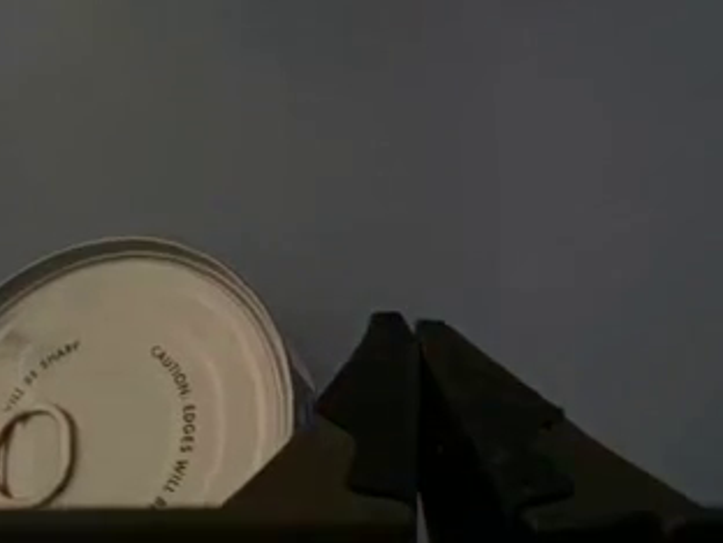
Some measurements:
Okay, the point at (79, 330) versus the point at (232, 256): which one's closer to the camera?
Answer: point at (79, 330)
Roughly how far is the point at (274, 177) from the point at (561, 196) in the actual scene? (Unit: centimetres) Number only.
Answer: 8
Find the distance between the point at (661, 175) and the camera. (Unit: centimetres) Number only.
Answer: 19
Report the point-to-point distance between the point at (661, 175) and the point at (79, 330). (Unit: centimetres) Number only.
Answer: 14
